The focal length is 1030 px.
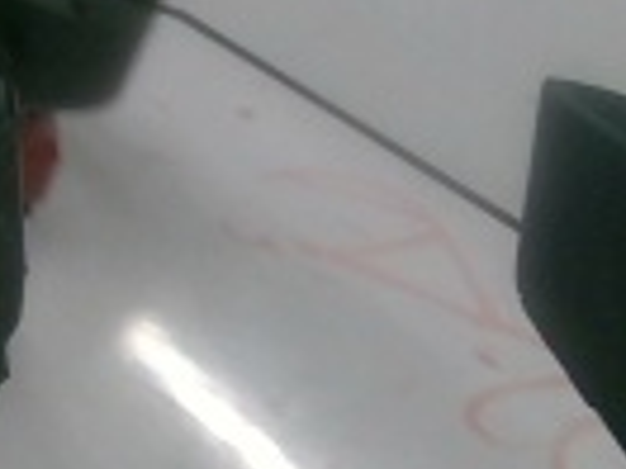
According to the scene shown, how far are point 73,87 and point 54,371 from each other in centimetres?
8.0

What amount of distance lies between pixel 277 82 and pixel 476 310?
0.091 meters

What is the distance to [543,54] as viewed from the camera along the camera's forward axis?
316mm

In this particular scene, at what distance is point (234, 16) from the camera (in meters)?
0.316

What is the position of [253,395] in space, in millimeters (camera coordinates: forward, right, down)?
(221, -13, 33)

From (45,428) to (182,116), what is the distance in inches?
3.97

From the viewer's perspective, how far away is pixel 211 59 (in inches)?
11.64

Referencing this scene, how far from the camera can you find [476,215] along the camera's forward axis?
0.263 meters

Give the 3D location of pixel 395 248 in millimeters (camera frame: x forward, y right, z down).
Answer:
(253, 19, 3)

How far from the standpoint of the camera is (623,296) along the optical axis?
9.2 cm

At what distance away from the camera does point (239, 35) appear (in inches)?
12.20

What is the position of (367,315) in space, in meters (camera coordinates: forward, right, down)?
(0.238, 0.012, 0.018)

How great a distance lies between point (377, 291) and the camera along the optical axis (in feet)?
0.797

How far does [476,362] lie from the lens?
232 mm

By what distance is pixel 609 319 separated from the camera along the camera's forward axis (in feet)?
0.309

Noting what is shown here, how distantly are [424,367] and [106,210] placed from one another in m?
0.084
